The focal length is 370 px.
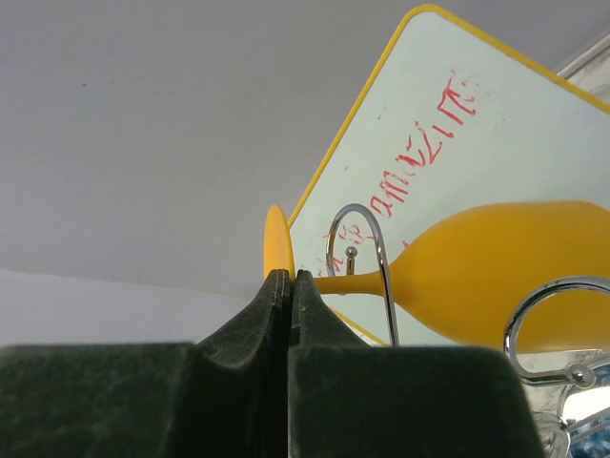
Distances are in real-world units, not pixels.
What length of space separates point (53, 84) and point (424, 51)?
40.5 centimetres

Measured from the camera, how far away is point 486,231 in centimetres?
16.9

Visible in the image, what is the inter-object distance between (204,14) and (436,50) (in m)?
0.233

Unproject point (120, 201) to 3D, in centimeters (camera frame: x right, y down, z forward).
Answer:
(-31.3, -5.0, 62.0)

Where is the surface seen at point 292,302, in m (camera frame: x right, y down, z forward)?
(-0.005, 0.021, 0.109)

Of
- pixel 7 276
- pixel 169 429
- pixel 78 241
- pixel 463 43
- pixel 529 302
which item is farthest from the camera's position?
pixel 7 276

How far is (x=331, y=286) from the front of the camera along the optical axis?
16.2 centimetres

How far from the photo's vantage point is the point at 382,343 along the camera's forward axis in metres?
0.485

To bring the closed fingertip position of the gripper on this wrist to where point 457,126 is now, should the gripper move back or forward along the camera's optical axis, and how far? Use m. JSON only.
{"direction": "forward", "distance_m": 0.222}

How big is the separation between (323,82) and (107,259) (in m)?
0.596

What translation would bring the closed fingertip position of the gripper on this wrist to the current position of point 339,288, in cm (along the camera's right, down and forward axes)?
(2.0, 0.5, 1.4)

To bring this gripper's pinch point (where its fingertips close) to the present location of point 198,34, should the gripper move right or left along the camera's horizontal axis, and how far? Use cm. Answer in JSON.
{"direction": "left", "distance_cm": 11.0}

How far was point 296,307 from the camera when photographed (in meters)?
0.102

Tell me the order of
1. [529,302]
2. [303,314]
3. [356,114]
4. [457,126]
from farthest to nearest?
[356,114] → [457,126] → [529,302] → [303,314]

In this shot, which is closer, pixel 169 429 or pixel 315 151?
pixel 169 429

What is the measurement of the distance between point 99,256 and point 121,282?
0.135 metres

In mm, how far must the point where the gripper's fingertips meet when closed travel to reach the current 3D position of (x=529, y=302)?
102

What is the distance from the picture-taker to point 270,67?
43.4 cm

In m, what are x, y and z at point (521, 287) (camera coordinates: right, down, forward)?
(0.092, 0.024, 0.160)

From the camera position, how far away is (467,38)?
34.2 centimetres

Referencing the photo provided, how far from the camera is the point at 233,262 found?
0.852 m

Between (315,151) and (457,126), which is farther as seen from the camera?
(315,151)

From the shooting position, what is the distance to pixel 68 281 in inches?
32.46

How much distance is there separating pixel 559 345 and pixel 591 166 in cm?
26.4

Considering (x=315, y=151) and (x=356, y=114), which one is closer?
(x=356, y=114)

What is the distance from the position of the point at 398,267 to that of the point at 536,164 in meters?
0.268

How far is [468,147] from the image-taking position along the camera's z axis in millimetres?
374
